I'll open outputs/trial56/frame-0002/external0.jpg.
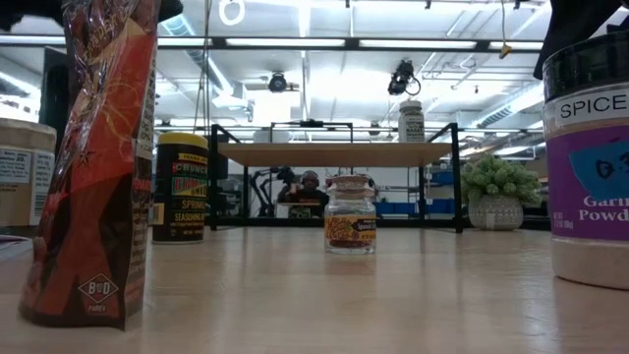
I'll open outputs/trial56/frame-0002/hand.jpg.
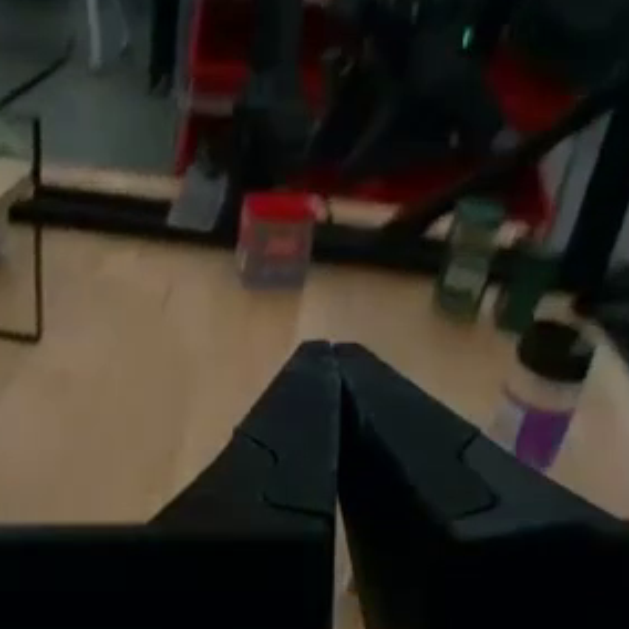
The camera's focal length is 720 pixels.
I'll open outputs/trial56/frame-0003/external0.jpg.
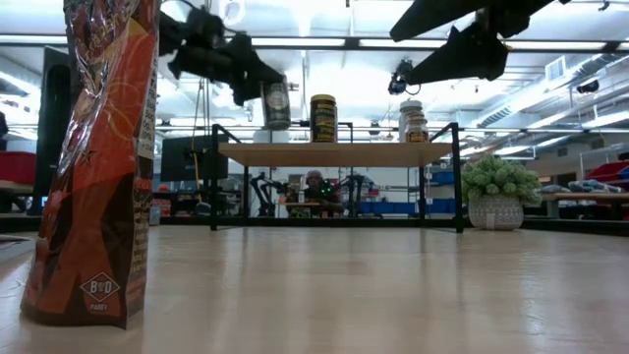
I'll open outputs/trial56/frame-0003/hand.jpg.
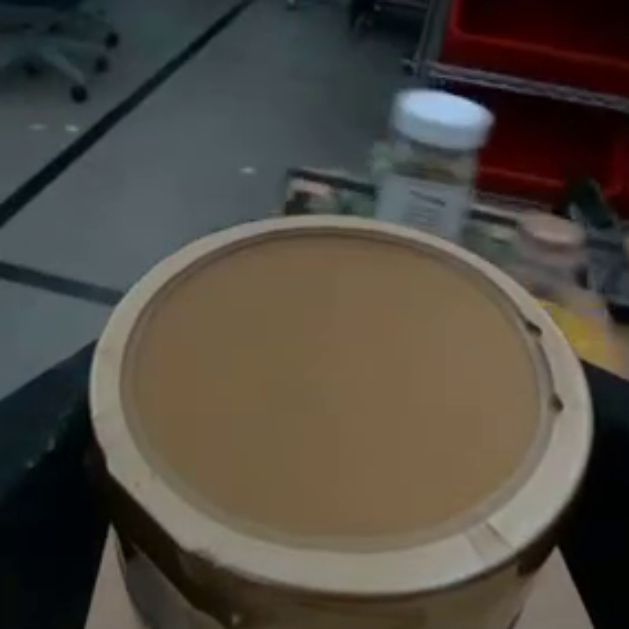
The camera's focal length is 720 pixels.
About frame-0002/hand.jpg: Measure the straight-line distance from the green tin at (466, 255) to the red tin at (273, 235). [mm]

roughly 178 mm

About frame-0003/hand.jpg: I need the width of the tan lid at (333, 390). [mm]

roughly 55 mm

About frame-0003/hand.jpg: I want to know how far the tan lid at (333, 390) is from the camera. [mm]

roughly 87 mm

